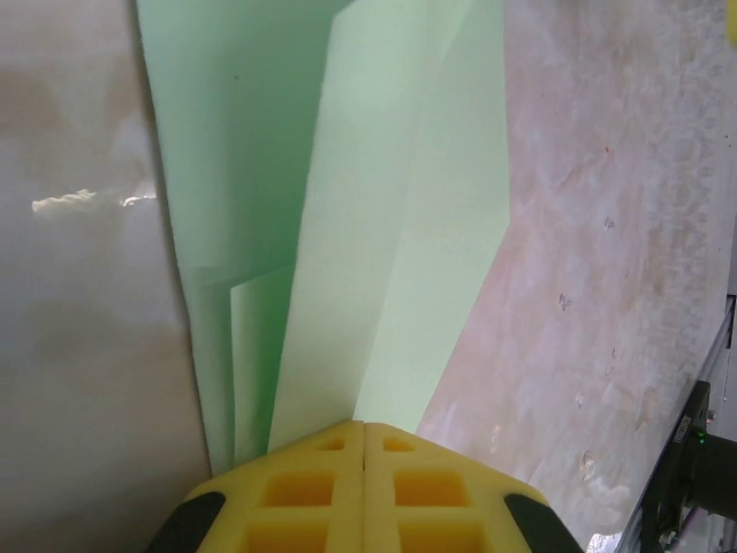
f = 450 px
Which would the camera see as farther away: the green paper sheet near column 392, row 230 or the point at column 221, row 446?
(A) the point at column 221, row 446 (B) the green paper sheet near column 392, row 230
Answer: (B)
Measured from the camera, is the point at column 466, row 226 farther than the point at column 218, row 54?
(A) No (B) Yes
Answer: (B)
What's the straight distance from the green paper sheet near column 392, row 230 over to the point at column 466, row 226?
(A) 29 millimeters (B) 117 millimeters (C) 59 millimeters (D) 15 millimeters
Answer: (A)
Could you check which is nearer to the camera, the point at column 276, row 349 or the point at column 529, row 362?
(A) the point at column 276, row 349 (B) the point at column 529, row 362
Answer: (A)
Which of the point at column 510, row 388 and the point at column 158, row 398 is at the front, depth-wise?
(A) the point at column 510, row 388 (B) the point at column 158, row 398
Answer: (B)
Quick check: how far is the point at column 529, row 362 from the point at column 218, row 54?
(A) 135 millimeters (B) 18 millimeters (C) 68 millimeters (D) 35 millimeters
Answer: (A)
